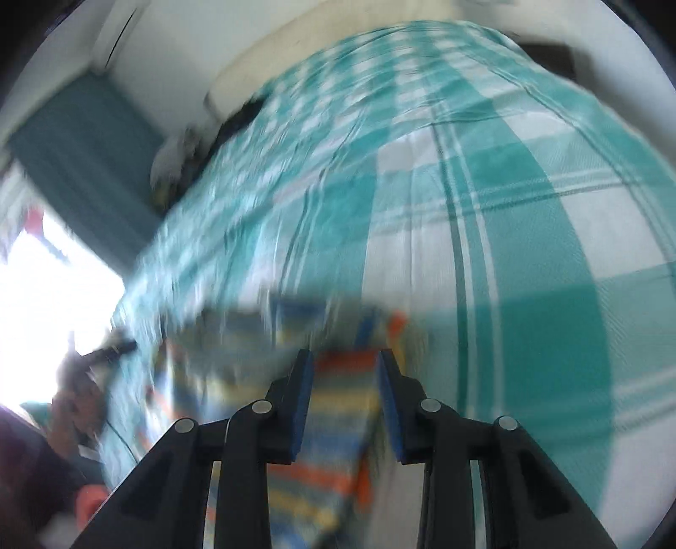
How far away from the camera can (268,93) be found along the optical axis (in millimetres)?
1085

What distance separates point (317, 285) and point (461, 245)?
12.9cm

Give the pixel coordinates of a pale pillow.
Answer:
[270, 54]

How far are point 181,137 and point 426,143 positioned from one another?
2.268 meters

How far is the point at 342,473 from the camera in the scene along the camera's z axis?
0.138m

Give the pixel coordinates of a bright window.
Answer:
(50, 275)

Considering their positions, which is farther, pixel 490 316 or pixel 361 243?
pixel 361 243

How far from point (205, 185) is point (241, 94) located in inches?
28.89

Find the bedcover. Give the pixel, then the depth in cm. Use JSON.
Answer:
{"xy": [528, 254], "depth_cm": 14.5}

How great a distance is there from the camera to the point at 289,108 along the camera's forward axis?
96.4 cm

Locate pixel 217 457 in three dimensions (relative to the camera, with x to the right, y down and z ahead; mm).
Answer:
(-39, 52, 62)

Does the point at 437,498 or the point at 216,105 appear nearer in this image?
the point at 437,498

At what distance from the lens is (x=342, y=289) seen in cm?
21.8

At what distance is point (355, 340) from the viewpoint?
0.182 meters

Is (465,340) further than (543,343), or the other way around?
(465,340)

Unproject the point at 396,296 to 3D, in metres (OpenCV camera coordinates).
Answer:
(0.041, 0.005, 0.190)

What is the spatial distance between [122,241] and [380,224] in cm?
213.0

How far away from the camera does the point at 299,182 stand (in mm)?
384

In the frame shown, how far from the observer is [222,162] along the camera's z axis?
1.209 metres

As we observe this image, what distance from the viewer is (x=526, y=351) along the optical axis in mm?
121
